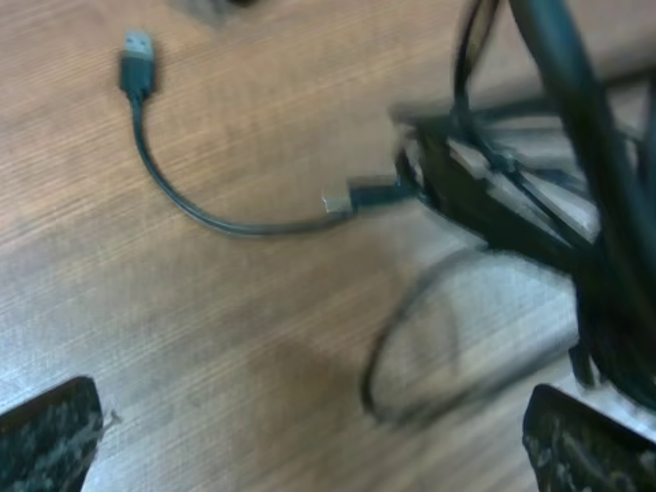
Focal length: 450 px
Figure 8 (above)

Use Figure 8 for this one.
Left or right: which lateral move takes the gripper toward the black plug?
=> left
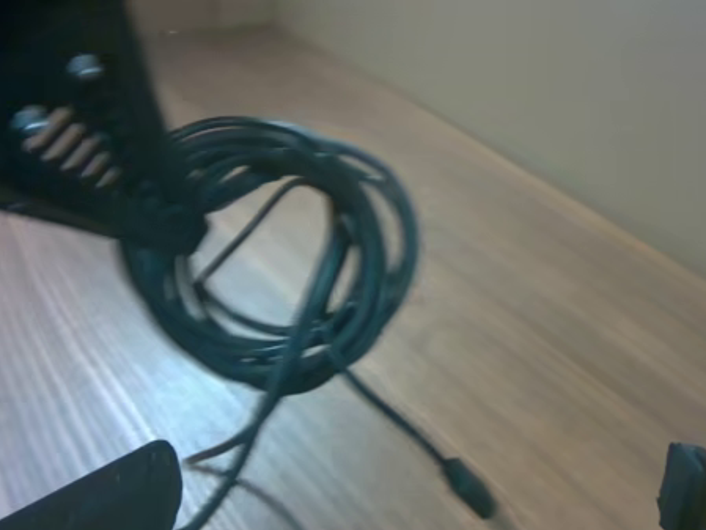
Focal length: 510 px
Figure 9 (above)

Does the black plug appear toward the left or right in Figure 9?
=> right
